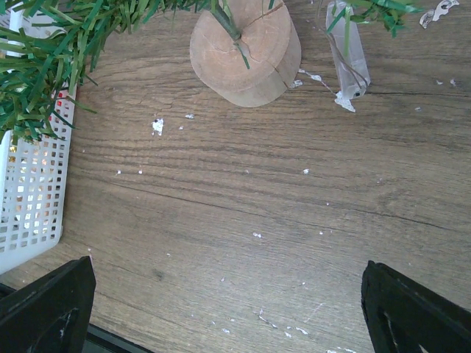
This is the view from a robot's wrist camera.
How far does the TCP still need to travel forward to reach the level of the basket located at (33, 169)? No need to be exact. Don't use digits.
Twenty-two centimetres
how far is the basket located at (33, 169) off the gripper centerline, left or right? No need to be exact. Don't use digits.
Left twenty-three centimetres
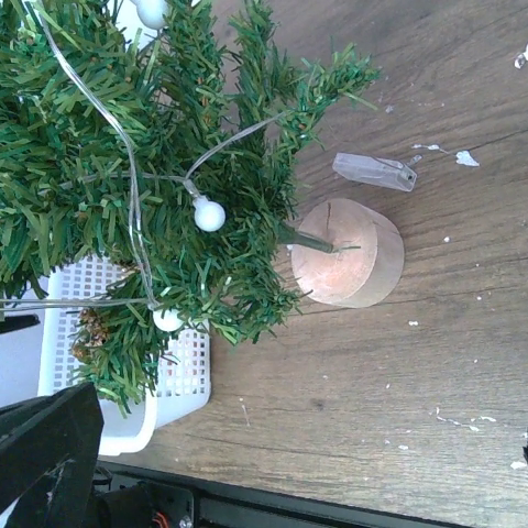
How far does the TCP still need to travel forward to reach the level of the white basket located at (183, 393)? No need to be exact. Don't use digits.
Twenty-nine centimetres
how far is the white basket located at (183, 393) off the gripper centerline, left or right? No need to be exact. Don't use digits.
Left sixteen centimetres
